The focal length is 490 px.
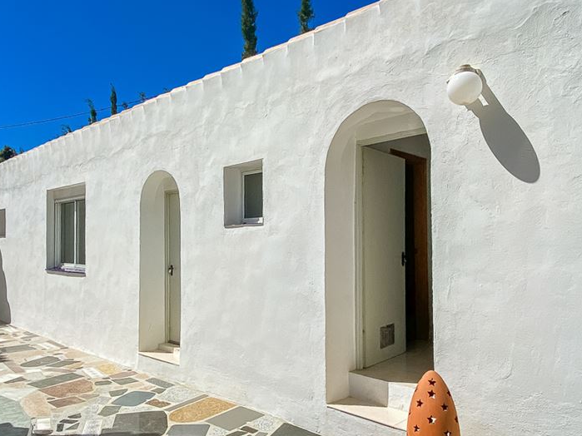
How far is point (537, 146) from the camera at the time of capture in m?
4.01

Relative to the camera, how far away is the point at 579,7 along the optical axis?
152 inches

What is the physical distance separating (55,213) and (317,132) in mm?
7827

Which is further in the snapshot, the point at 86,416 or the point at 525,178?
the point at 86,416

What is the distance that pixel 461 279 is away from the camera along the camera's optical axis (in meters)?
4.37

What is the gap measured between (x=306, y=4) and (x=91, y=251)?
64.0ft

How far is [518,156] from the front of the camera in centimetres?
408

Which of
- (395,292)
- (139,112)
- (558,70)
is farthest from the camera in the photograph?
(139,112)

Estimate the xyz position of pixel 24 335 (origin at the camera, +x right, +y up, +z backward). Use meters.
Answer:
(-6.19, -2.73, -11.02)

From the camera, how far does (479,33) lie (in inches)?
171

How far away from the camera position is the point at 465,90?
412 centimetres

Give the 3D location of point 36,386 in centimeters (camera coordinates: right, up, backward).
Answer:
(-379, -250, -705)

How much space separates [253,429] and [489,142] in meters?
3.83

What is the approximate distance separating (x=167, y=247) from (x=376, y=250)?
395 cm

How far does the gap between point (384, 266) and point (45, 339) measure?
8.15 meters

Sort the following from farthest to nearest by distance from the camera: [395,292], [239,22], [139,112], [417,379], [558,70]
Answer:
[239,22]
[139,112]
[395,292]
[417,379]
[558,70]

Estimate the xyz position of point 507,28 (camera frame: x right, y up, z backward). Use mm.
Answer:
(1767, 1555, -4198)

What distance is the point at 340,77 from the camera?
530 cm

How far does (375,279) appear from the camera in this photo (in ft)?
20.0

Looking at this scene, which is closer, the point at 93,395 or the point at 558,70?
the point at 558,70

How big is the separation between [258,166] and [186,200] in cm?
132

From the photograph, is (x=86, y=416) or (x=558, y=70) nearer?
(x=558, y=70)

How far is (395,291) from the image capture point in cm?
647
